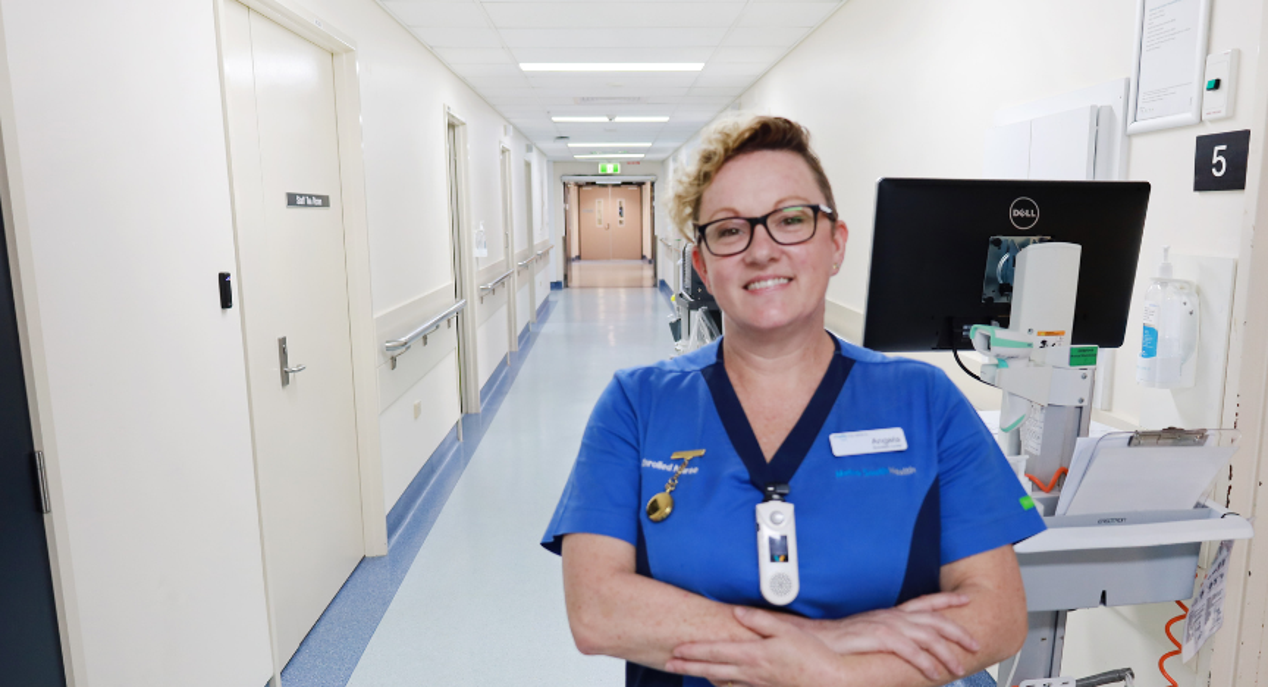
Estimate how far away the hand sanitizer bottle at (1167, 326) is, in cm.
171.0
